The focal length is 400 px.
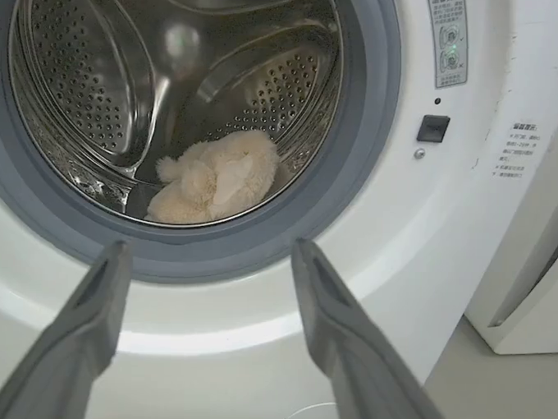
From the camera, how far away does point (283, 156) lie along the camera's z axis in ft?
1.668

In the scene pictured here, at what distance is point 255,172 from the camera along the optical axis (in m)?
0.482

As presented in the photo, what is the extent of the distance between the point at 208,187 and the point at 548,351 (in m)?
0.748

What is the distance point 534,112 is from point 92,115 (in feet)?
1.731

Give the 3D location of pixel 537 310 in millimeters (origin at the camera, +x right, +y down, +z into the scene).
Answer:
(444, 176, 745)

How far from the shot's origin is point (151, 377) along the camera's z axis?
416mm

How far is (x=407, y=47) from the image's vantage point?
31.9cm

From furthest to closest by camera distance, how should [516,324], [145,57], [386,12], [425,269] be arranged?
1. [516,324]
2. [145,57]
3. [425,269]
4. [386,12]

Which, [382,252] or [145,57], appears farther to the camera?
[145,57]

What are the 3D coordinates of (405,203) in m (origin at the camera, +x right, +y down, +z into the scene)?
(0.114, -0.005, 0.388)

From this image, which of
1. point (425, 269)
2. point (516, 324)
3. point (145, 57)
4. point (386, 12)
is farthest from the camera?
point (516, 324)

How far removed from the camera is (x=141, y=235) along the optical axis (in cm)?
42.2

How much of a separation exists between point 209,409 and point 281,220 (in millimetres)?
251

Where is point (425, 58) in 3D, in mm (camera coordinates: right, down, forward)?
(109, -113, 325)

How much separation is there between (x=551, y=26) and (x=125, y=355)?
0.454 meters

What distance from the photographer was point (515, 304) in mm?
790

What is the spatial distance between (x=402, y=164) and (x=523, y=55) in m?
0.113

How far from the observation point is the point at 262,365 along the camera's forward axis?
1.430 feet

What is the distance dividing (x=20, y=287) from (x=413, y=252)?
37.4 cm

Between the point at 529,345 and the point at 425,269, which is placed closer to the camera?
the point at 425,269

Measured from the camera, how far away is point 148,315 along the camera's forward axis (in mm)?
399

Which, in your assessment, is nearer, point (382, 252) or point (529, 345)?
point (382, 252)

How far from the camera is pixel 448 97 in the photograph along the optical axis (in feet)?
1.128
